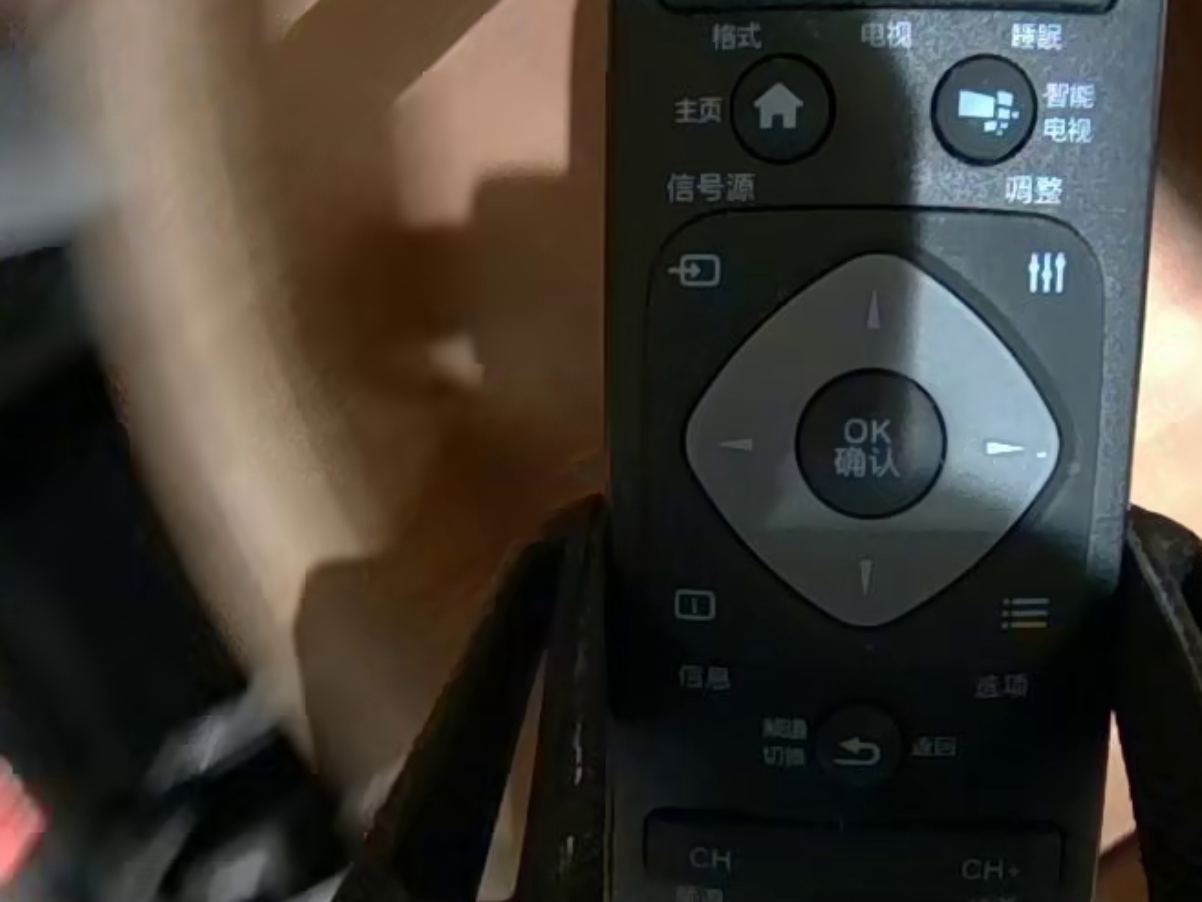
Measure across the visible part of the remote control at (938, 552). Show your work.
True size: about 3.8 cm
Edges: (614, 550), (1121, 554)
Size in the image = sqrt((1121 - 614)^2 + (554 - 550)^2) = 507 px
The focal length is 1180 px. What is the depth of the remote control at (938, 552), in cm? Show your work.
Depth = focal length * true size / size in the image = 1180 * 3.8 / 507 = 8.8 cm
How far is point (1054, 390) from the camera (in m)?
0.085
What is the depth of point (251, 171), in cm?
19.3
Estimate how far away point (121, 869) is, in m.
0.332
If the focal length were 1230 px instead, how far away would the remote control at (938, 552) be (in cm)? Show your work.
Depth = focal length * true size / size in the image = 1230 * 3.8 / 507 = 9.2 cm
